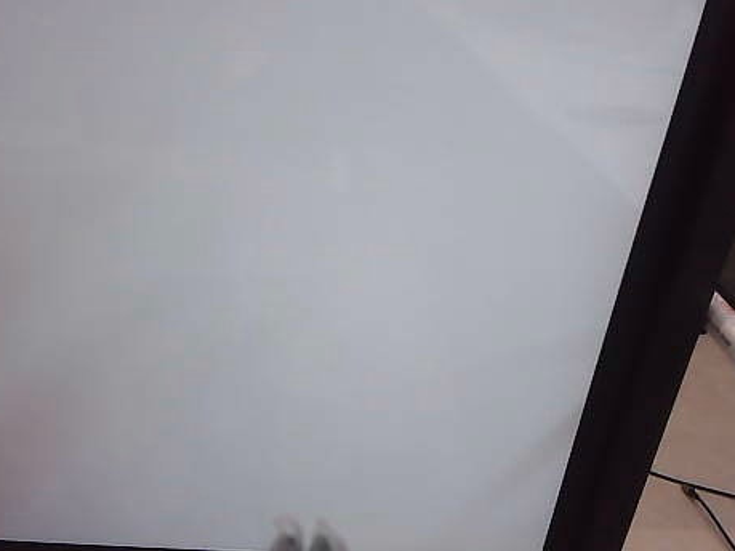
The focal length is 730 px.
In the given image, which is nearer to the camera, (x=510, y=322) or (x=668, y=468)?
(x=510, y=322)

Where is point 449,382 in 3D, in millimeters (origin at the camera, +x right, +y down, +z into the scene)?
(40, 52, 358)

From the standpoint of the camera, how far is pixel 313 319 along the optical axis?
34.2 cm

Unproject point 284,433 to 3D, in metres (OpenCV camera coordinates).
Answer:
(-0.042, 0.080, 0.368)

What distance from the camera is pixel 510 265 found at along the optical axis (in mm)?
332

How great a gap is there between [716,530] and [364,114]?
58.04 inches

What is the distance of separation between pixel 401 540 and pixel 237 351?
14.5 centimetres

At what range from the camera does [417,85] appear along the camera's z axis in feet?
0.98

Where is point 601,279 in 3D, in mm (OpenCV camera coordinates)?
(108, 2, 336)

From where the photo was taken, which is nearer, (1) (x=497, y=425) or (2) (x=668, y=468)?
(1) (x=497, y=425)

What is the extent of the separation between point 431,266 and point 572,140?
82mm

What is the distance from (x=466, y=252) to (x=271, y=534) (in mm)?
191

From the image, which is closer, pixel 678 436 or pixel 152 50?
pixel 152 50

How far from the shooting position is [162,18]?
28.4 centimetres

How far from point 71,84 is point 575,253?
227mm

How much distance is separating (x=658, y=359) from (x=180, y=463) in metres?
0.24

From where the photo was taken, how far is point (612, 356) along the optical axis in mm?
352

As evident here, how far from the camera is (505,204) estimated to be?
1.049 ft

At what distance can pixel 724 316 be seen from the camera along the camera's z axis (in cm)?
32.7

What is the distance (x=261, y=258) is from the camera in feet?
1.08

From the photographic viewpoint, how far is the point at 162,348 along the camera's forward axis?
346 mm
